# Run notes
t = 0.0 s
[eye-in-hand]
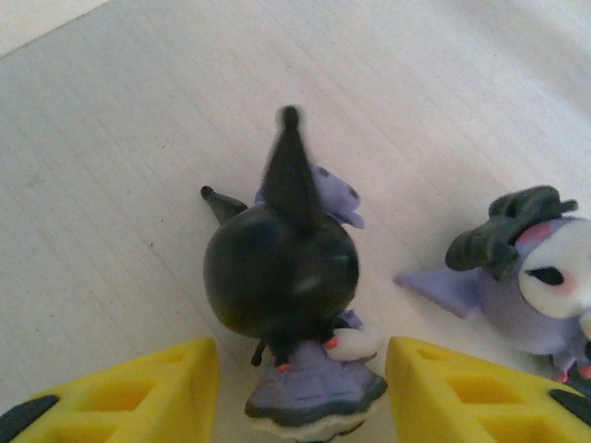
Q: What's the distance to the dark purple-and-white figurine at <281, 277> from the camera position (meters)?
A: 0.071
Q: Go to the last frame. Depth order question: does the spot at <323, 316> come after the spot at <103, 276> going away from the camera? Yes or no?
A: no
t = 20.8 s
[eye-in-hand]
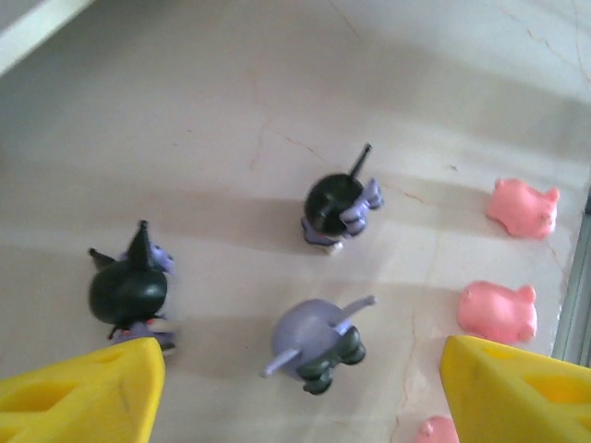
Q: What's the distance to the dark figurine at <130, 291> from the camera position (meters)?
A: 0.160
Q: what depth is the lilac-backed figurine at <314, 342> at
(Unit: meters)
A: 0.148
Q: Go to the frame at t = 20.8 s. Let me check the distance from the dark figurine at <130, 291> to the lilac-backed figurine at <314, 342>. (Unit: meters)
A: 0.084
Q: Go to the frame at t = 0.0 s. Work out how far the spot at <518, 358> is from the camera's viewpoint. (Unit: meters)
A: 0.104
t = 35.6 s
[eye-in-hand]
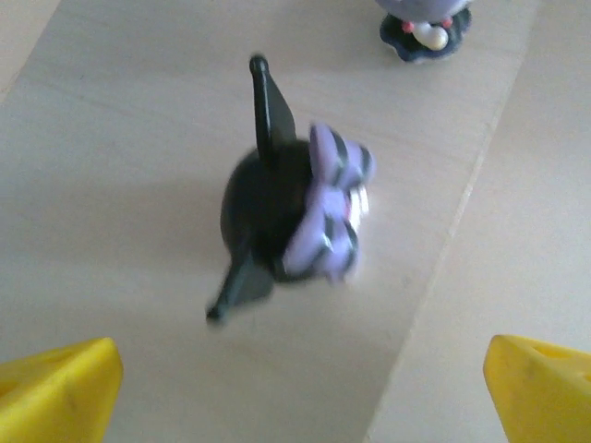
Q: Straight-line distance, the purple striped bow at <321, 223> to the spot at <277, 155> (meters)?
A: 0.019
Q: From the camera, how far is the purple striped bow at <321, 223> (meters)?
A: 0.071
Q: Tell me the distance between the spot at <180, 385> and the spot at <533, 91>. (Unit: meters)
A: 0.203
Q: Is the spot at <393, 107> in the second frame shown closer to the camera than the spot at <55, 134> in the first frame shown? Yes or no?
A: no
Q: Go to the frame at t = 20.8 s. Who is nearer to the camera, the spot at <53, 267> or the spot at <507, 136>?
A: spot at <53, 267>
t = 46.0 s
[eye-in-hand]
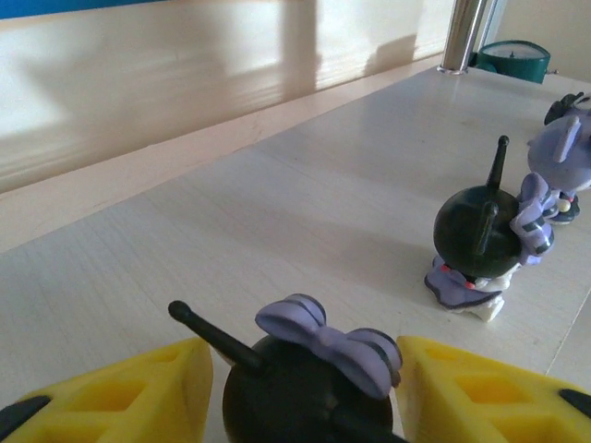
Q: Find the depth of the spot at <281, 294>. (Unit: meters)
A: 0.150
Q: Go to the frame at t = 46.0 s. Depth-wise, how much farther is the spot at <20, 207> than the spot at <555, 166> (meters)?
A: 0.140
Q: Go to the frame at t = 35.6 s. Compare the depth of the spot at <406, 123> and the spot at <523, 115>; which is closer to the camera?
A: spot at <406, 123>
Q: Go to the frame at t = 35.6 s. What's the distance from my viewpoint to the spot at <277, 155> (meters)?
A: 0.078
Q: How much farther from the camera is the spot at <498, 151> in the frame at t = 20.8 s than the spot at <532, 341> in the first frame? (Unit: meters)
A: 0.192
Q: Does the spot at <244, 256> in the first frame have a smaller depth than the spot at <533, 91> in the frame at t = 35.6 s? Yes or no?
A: yes
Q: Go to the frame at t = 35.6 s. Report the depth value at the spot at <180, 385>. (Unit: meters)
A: 0.120
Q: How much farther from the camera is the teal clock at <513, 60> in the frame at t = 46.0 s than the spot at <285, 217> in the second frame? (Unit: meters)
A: 0.206
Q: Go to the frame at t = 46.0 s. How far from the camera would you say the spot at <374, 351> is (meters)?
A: 0.071
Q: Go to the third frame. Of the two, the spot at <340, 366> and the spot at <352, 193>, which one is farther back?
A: spot at <340, 366>
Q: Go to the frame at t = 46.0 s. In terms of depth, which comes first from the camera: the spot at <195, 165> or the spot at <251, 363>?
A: spot at <251, 363>
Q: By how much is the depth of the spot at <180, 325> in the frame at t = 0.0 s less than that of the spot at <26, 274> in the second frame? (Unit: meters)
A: 0.088
